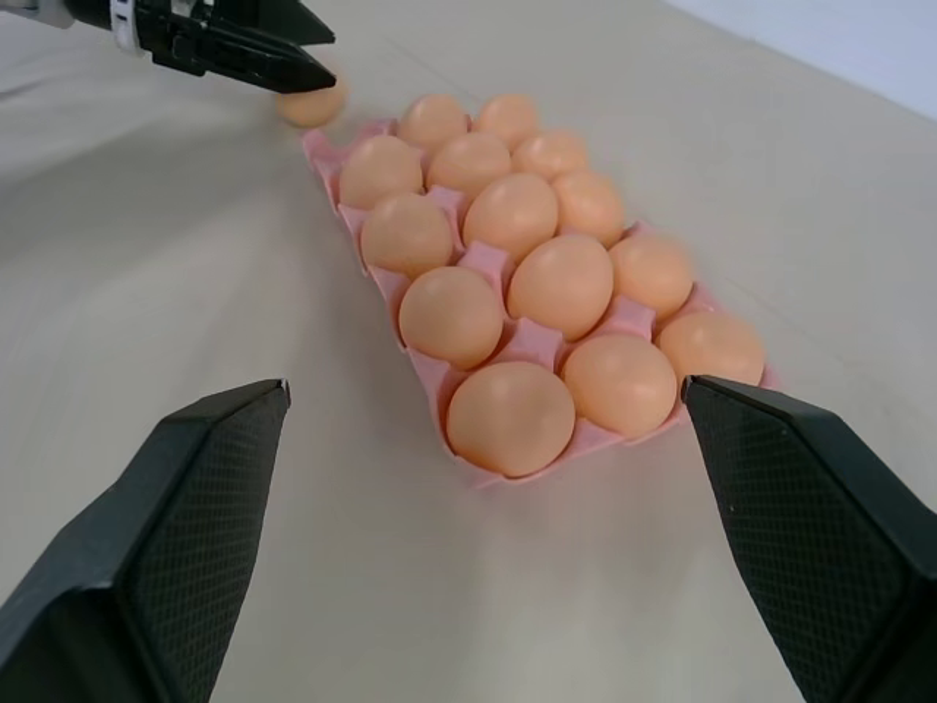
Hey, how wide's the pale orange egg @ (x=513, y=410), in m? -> 0.040m
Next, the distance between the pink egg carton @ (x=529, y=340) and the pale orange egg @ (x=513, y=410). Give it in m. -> ~0.037m
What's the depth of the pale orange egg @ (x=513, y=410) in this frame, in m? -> The pale orange egg @ (x=513, y=410) sits about 0.188m away.
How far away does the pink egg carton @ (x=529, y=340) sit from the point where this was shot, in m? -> Roughly 0.215m.
